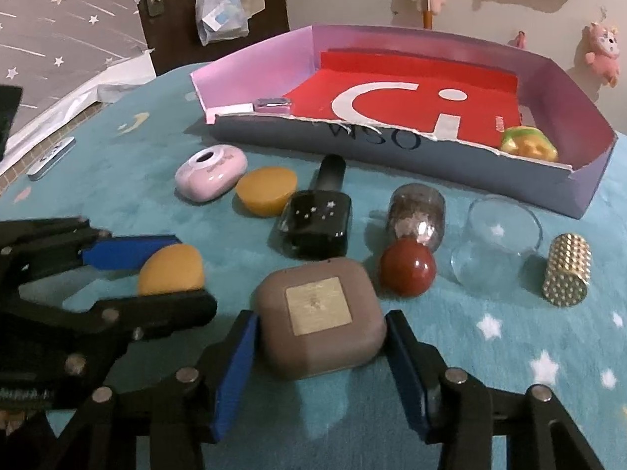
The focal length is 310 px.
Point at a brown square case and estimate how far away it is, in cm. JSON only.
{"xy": [319, 317], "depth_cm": 11.1}
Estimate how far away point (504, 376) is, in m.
0.101
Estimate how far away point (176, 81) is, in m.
0.476
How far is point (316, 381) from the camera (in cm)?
11.2
